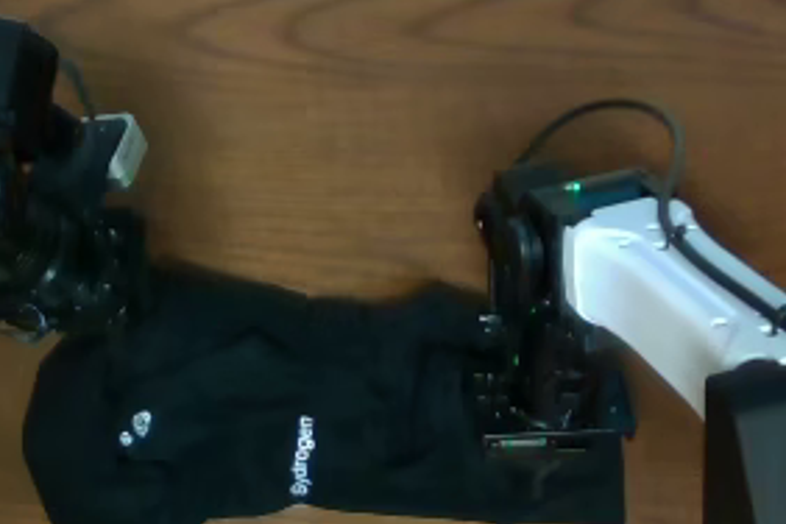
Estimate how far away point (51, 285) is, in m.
0.696
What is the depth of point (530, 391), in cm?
80.8
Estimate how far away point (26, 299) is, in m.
0.704
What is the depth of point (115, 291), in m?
0.710
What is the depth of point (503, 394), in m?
0.843
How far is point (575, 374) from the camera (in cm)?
79.4
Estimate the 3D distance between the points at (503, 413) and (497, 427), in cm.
1.2
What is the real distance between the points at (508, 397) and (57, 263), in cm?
32.7
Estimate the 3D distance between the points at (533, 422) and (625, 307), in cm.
20.3
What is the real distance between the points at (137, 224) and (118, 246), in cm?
1.7
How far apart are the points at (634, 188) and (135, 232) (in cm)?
27.4
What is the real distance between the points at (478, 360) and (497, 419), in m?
0.049
